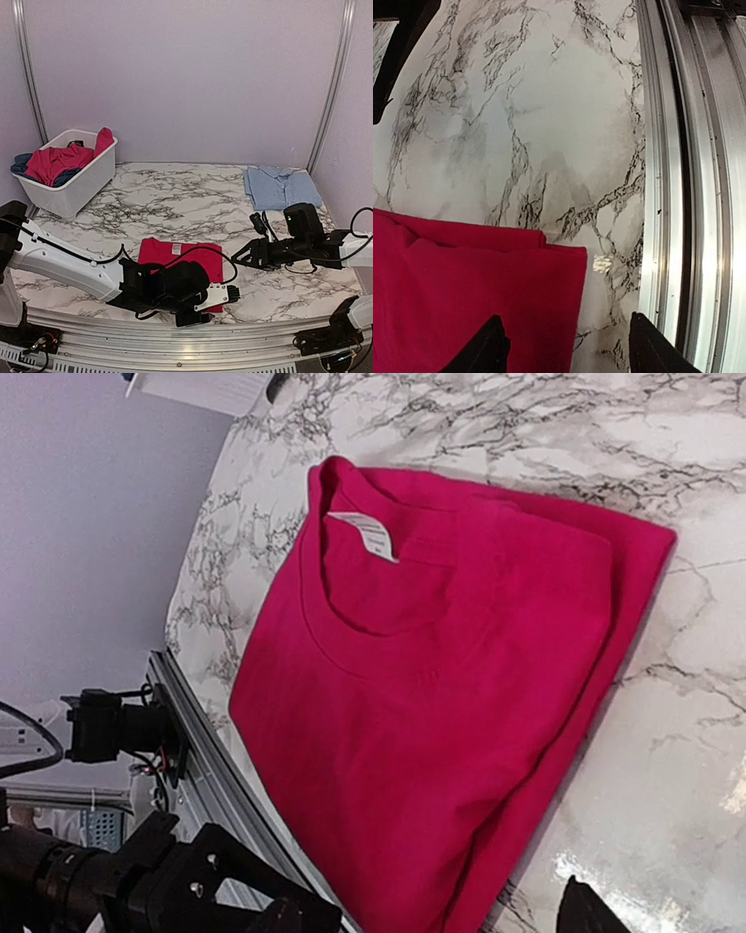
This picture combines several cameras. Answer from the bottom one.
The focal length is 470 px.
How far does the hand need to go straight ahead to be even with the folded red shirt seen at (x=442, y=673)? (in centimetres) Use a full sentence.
The forward offset of the folded red shirt seen at (x=442, y=673) from the gripper's fingertips along the approach axis is 12.0 cm.
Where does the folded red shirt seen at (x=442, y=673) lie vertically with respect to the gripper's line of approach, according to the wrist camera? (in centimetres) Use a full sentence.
The up/down move of the end effector in its own frame that lines it up with the folded red shirt seen at (x=442, y=673) is 0.5 cm up.
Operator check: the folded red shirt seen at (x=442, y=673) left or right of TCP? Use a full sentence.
Compared with the jaws, the folded red shirt seen at (x=442, y=673) is off to the right.
